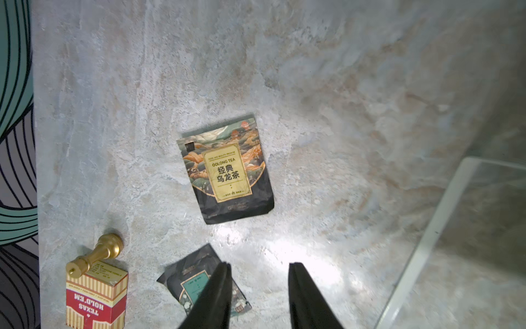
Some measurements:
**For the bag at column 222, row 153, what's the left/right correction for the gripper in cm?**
left 3.6

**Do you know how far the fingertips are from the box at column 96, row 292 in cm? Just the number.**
25.1

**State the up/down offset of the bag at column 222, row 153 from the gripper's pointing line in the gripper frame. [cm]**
up 1.9

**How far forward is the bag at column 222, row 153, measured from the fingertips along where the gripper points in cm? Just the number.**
10.2

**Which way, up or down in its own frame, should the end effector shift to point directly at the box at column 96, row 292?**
down

